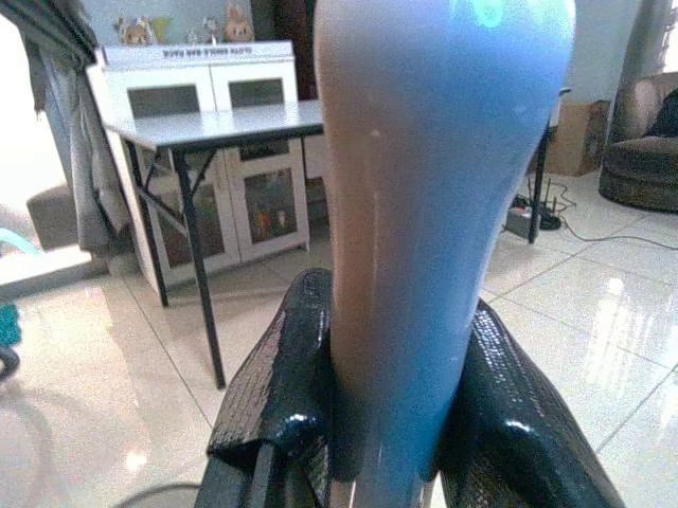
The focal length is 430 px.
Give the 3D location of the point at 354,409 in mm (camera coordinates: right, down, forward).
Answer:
(2, 24, 65)

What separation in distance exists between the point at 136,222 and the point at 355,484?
5.392ft

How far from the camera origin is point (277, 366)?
0.060m

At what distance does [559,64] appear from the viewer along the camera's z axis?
0.194 feet

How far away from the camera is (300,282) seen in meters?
0.080

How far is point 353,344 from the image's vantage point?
61mm

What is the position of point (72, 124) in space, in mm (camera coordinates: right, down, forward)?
(-943, -449, 1503)

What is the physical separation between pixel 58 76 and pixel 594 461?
183.1 cm

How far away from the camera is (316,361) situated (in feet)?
0.203

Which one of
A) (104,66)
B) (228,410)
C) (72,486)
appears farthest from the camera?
(104,66)

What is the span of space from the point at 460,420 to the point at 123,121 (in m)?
1.485

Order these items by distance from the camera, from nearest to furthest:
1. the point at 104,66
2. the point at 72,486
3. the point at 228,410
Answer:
the point at 228,410 < the point at 72,486 < the point at 104,66

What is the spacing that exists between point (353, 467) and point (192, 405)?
1.152 meters

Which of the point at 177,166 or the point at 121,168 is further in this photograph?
the point at 121,168

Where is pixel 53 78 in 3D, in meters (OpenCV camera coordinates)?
(-0.981, -0.591, 1.461)

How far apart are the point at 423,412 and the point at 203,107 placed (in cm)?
156.5

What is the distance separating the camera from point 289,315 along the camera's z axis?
70 mm

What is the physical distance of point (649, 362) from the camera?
1.152 m

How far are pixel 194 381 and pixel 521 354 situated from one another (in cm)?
124.0

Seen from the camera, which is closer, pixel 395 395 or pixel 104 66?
pixel 395 395

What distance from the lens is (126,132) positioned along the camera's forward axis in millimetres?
1071

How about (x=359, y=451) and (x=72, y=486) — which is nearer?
(x=359, y=451)

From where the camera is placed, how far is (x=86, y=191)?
153.5 cm
